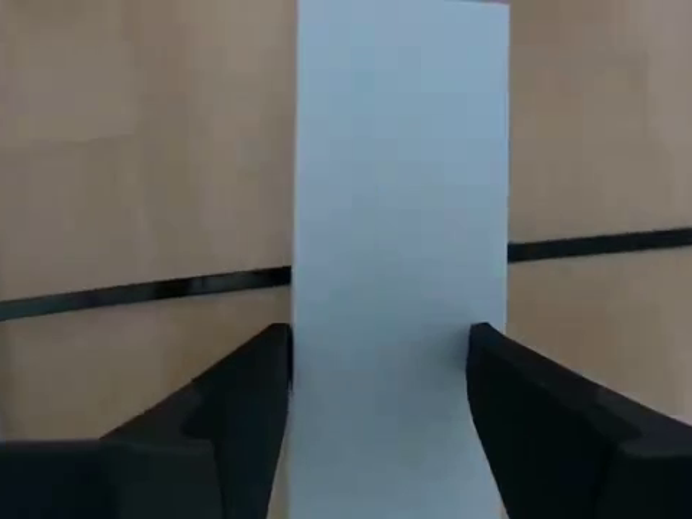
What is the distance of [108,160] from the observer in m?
0.131

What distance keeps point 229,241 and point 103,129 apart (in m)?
0.050

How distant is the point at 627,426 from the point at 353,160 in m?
0.072

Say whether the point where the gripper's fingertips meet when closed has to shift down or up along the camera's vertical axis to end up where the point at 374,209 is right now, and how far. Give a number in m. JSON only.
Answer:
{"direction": "up", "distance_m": 0.030}

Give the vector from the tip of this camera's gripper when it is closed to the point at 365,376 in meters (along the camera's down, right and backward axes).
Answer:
(0.008, -0.004, 0.001)

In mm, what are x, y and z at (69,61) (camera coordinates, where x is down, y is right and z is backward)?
(-58, -80, -133)

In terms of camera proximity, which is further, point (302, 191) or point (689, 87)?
point (689, 87)

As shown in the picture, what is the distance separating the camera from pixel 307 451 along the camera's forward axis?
0.110 metres

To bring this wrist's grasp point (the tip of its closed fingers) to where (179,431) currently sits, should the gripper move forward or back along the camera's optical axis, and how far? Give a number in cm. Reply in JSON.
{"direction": "back", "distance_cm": 5.1}

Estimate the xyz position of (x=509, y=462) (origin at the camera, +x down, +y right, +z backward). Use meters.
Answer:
(0.036, 0.029, -0.082)

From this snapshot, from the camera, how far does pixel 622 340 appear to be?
123 millimetres

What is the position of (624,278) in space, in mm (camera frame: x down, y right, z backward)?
(5, 74, -124)

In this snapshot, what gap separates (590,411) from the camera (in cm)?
6.5

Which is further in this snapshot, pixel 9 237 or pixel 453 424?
pixel 9 237

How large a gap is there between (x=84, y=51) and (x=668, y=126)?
6.50 inches

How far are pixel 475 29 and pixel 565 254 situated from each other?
0.202ft

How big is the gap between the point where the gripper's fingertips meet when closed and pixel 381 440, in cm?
2.4

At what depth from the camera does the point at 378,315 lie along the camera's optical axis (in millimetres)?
107

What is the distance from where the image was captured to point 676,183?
12.6 cm

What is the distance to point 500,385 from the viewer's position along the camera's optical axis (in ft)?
0.278

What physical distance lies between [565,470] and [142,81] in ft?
0.452

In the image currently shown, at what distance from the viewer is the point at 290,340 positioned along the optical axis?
0.104 meters

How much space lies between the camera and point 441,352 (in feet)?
0.354

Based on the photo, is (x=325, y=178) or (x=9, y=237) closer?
(x=325, y=178)

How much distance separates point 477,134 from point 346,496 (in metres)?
0.090
